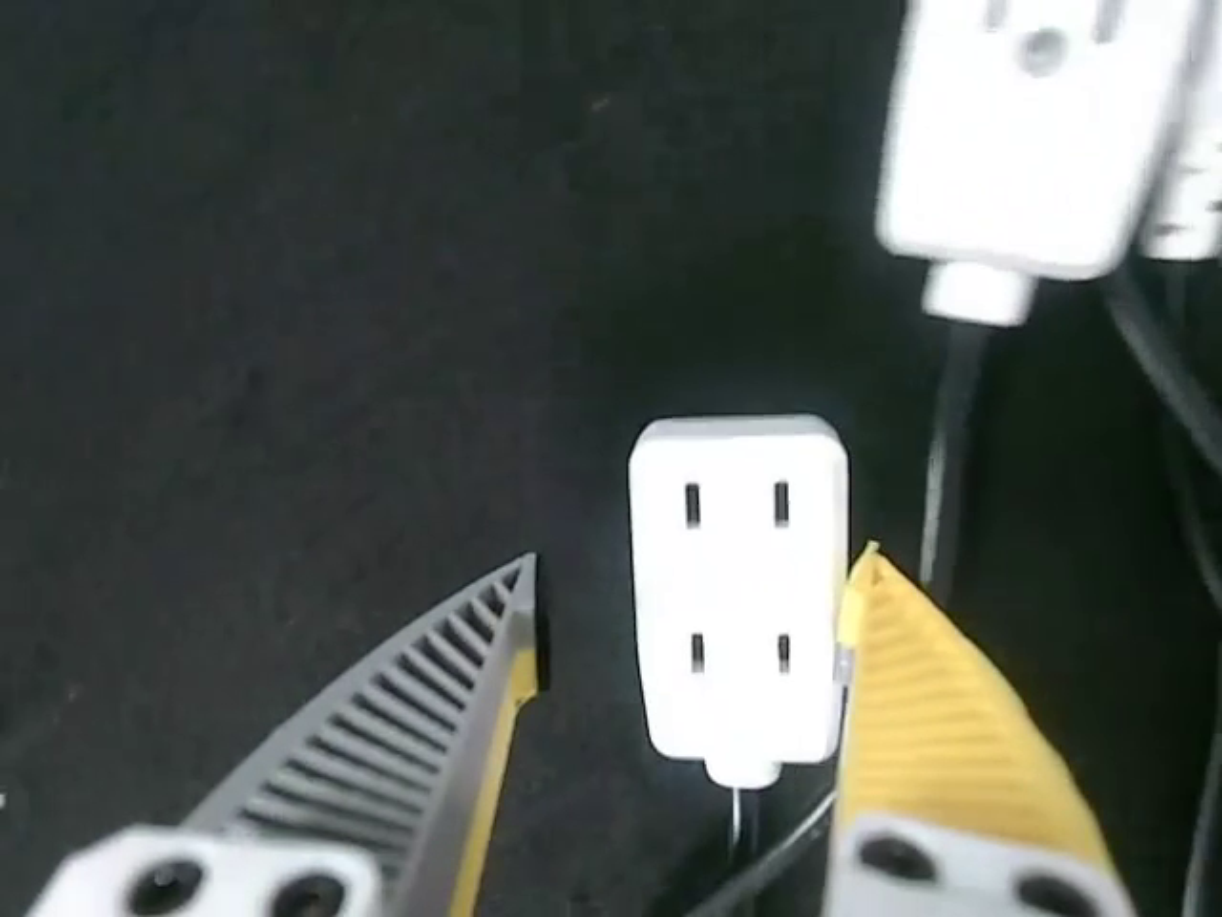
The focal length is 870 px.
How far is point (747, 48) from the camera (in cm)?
12.7
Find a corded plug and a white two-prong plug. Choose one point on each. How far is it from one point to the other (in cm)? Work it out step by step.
Corded plug: at (1033, 106), depth ≈ 10.4 cm
White two-prong plug: at (739, 497), depth ≈ 11.2 cm
Gap across the image ≈ 5.8 cm
Depth gap = 11.2 - 10.4 = 0.8 cm
Distance = √(gap across the image² + depth gap²) = √(5.8² + 0.8²) = 5.9 cm
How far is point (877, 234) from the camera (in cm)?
13.0
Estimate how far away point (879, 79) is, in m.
0.125
